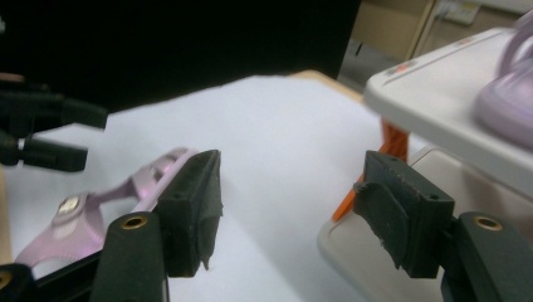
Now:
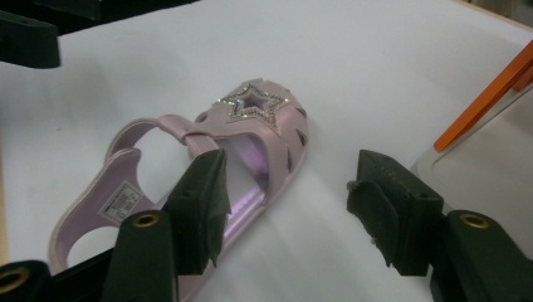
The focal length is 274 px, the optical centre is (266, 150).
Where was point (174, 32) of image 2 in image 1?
[155, 127]
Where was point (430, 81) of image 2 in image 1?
[338, 169]
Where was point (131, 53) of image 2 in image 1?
[120, 144]
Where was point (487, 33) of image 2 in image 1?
[380, 133]
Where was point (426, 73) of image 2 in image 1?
[336, 163]
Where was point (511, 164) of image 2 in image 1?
hidden
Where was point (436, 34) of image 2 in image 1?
[347, 133]
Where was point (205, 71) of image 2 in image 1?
hidden
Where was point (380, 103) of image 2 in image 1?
[302, 186]
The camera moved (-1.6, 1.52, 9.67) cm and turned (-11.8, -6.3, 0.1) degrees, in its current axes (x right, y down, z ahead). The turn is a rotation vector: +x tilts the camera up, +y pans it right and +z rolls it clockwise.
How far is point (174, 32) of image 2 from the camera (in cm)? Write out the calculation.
Match in image 1: (155, 127)
Lens distortion: small
With the camera's turn undone = (155, 127) rotated by (11.8, 6.3, -0.1) degrees = (185, 70)
Shift in y = 70 − 32 = 38 px
Pixels from centre = 70 − 150 = -80 px
Depth = (focal length × move down − pixels from centre × move ahead) / shift = (274 × 1.52 − (-80) × 9.67) / 38 = (416.48 − (-773.6)) / 38 = 1190.08 / 38 = 31.3 cm
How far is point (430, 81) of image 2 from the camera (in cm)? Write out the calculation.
Match in image 1: (338, 169)
Lens distortion: small
With the camera's turn undone = (338, 169) rotated by (11.8, 6.3, -0.1) degrees = (372, 112)
Shift in x = 372 − 430 = -58 px
Pixels from centre = 372 − 266 = 106 px
Depth = (focal length × move right − pixels from centre × move ahead) / shift = (274 × (-1.6) − 106 × 9.67) / (-58) = (-438.4 − 1025.02) / (-58) = -1463.42 / (-58) = 25.2 cm
